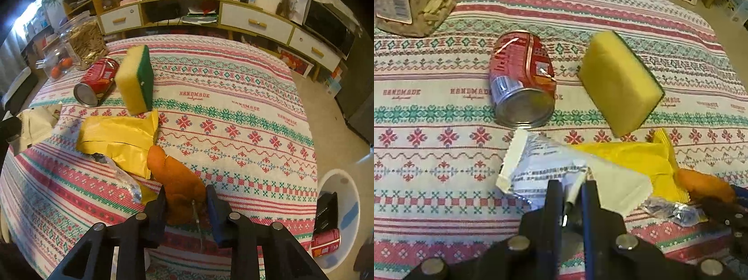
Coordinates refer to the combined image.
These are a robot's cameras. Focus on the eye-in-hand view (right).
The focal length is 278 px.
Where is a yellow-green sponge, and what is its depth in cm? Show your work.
Pixel: (622, 82)
Edge pixels: (589, 43), (645, 121)
Apparent size = √((645 - 589)² + (121 - 43)²) = 96 px
Real size ≈ 8.8 cm
Distance from the camera = focal length · real size / apparent size = 278 · 8.8 / 96 = 25.5 cm
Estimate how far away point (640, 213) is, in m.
0.23
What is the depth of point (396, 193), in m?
0.18
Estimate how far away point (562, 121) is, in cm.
25.8
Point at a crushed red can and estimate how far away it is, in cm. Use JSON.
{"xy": [522, 79], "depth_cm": 22.1}
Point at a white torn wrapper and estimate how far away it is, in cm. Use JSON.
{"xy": [555, 170], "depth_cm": 14.9}
